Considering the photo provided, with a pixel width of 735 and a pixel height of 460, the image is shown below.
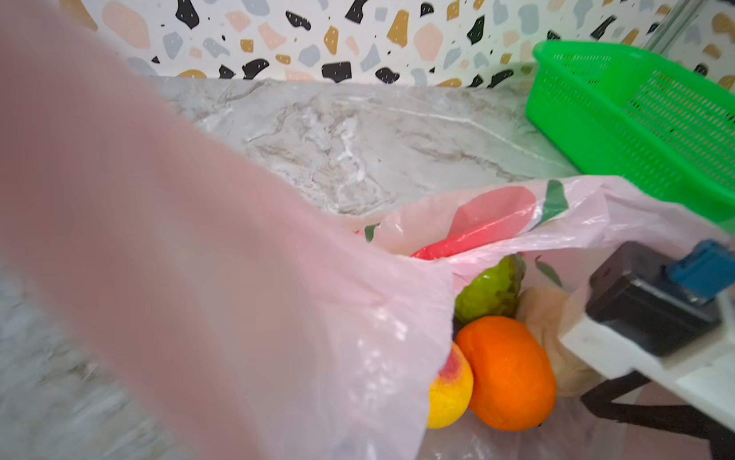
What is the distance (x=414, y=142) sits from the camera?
467 mm

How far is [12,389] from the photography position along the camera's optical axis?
0.645ft

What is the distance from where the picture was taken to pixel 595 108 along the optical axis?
42.3 cm

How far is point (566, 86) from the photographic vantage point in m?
0.462

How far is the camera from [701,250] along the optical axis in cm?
12.4

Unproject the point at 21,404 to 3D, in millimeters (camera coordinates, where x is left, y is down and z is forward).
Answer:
(248, 116, 192)

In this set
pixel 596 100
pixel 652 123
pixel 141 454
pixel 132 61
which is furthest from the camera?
pixel 652 123

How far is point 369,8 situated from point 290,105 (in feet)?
0.682

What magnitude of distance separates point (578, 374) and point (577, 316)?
0.411 ft

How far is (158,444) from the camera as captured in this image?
0.634 feet

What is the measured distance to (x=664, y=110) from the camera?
0.552 m

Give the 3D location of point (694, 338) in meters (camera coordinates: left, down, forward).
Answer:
(-0.123, 0.038, 0.119)

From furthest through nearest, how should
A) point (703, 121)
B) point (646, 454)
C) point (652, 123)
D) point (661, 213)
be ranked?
point (652, 123) → point (703, 121) → point (646, 454) → point (661, 213)

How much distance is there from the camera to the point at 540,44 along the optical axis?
1.703 ft

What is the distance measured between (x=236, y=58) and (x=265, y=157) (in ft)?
0.784

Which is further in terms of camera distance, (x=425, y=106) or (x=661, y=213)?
(x=425, y=106)

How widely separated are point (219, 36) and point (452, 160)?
0.422 meters

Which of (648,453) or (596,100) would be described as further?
(596,100)

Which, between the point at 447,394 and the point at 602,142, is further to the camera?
the point at 602,142

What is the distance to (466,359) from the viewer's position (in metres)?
0.212

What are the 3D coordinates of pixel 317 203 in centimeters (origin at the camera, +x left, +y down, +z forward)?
(6.2, -2.8, 35.6)

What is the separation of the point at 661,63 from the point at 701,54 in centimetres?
16.2

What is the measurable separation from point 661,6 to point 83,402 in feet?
3.366
